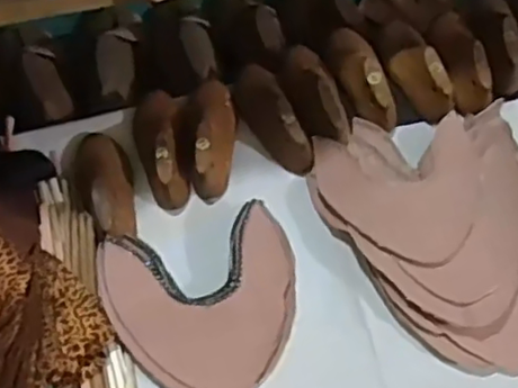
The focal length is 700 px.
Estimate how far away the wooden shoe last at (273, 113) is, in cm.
72.3
